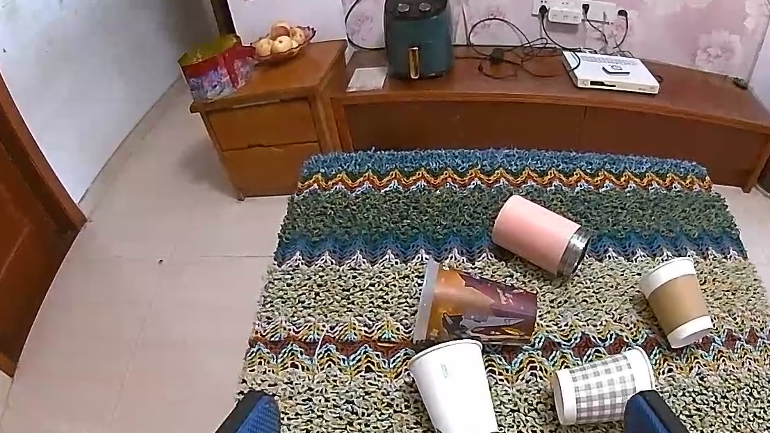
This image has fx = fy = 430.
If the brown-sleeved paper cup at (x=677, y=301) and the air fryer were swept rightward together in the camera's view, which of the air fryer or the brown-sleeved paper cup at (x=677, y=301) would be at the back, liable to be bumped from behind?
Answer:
the air fryer
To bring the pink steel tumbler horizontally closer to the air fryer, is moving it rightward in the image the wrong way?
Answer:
yes
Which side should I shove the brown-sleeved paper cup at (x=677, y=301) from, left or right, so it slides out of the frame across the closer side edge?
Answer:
left
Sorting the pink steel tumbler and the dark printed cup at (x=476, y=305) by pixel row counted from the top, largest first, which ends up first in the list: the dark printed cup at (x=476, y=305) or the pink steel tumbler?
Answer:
the dark printed cup
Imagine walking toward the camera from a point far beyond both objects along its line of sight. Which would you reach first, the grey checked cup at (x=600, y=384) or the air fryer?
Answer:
the air fryer
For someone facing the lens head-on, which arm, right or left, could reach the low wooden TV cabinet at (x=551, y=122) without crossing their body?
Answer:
left
